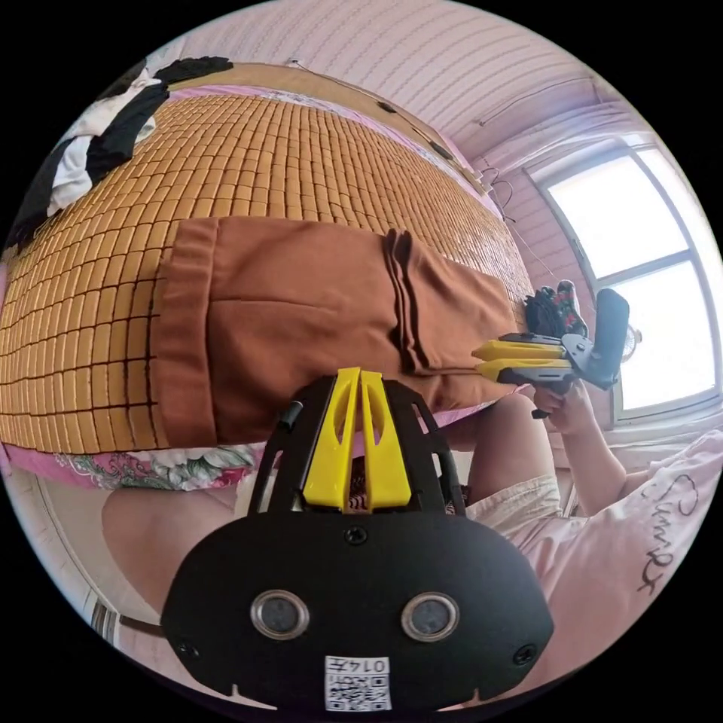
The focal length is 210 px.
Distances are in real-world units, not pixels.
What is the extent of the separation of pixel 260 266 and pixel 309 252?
56mm

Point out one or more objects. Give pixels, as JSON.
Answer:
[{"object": "bright window", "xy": [640, 263]}]

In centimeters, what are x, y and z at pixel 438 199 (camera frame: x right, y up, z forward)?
(23.4, 52.8, 51.2)

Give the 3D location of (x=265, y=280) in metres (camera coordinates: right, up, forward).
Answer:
(-0.084, 0.076, 0.162)

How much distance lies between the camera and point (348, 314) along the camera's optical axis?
20.7 cm

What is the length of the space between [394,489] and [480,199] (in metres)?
1.405

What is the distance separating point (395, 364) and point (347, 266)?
0.125 metres

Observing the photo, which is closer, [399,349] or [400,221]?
[399,349]

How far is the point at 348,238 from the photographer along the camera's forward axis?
23.3 centimetres

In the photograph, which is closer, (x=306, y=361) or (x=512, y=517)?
(x=306, y=361)

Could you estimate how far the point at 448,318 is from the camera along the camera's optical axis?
314mm

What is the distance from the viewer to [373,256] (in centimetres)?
25.2

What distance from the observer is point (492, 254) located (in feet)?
2.123

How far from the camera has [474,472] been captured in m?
0.410

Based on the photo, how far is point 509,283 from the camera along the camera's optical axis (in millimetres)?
673

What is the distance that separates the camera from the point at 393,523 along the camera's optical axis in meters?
0.049

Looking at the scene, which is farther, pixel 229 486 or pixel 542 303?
pixel 542 303

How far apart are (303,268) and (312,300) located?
0.036 meters
